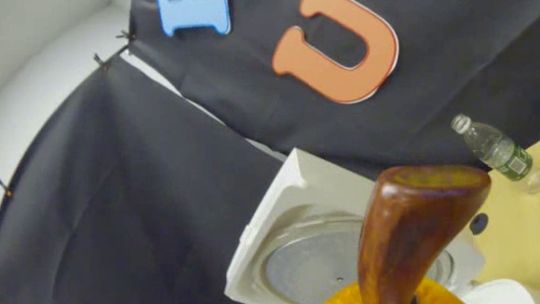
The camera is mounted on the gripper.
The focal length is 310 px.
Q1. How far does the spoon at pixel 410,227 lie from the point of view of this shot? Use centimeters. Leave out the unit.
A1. 6.8

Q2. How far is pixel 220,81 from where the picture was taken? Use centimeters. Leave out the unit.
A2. 86.1

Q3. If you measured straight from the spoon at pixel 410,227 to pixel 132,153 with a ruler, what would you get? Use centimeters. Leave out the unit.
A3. 109.4

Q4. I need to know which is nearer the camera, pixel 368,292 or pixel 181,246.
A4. pixel 368,292

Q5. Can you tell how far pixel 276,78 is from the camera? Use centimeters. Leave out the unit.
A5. 78.3

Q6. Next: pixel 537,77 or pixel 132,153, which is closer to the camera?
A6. pixel 537,77

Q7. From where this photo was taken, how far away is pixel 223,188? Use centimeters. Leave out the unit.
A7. 90.5

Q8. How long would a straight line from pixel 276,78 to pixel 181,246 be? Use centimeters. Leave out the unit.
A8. 75.7

